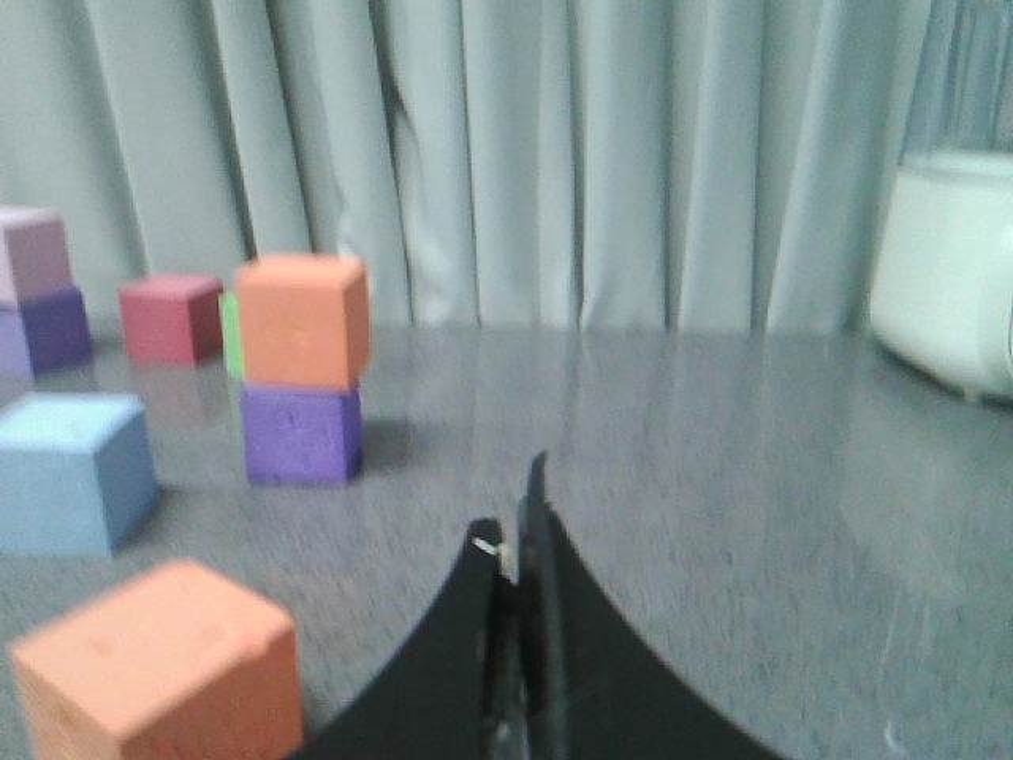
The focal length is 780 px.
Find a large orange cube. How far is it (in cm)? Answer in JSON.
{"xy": [304, 304], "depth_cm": 43.4}
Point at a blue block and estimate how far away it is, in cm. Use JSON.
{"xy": [79, 490], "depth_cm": 38.7}
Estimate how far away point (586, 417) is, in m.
0.580
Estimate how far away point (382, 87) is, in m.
0.741
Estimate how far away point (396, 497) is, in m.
0.457
